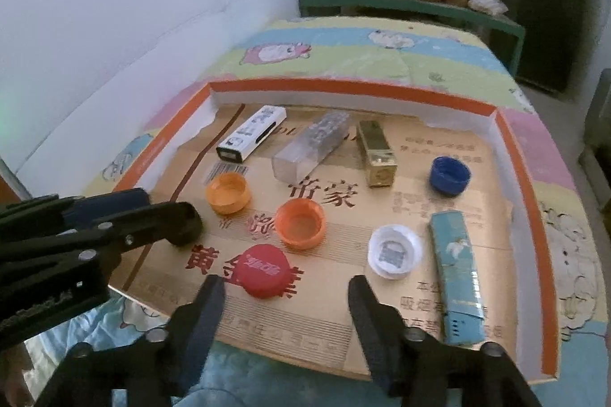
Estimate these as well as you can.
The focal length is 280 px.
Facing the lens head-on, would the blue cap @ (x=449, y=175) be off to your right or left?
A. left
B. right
A
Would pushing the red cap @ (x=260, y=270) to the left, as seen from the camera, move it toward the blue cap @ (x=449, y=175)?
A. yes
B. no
B
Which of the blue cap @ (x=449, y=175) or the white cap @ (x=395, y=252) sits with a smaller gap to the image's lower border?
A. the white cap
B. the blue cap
A
